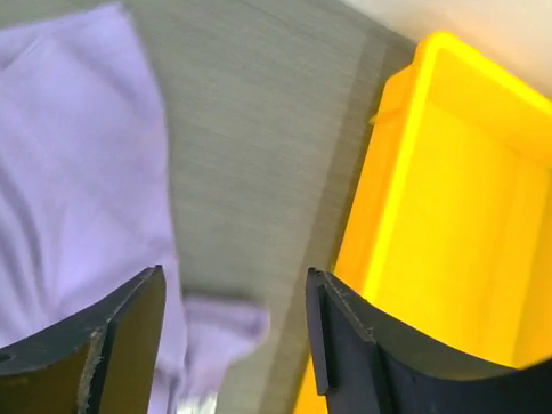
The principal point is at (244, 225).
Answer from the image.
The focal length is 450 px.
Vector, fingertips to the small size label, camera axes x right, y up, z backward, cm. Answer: [-3.1, -11.2, -15.8]
